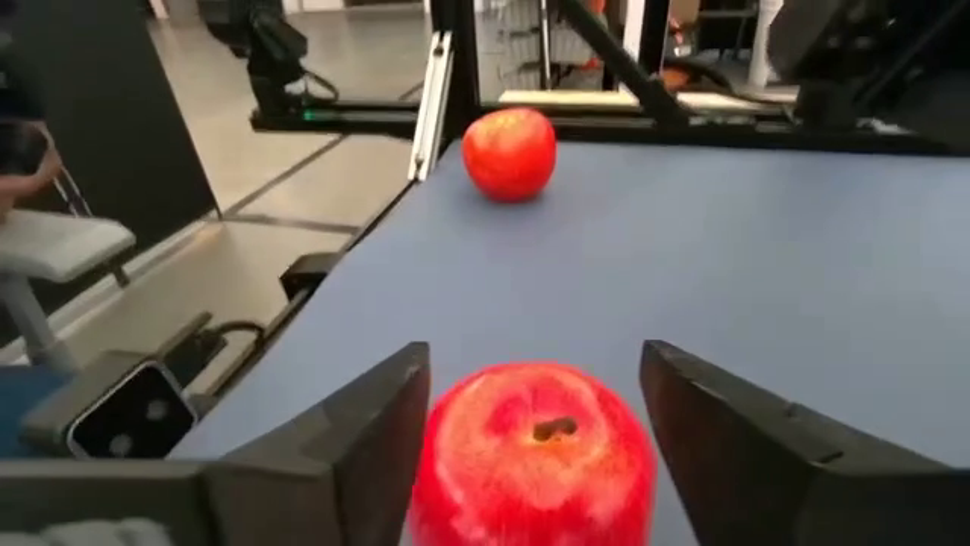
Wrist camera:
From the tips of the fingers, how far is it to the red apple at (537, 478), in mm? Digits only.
33
